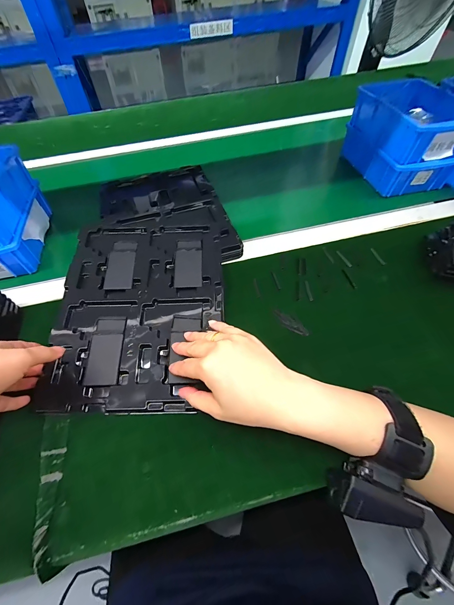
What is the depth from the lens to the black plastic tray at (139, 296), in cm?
35.6
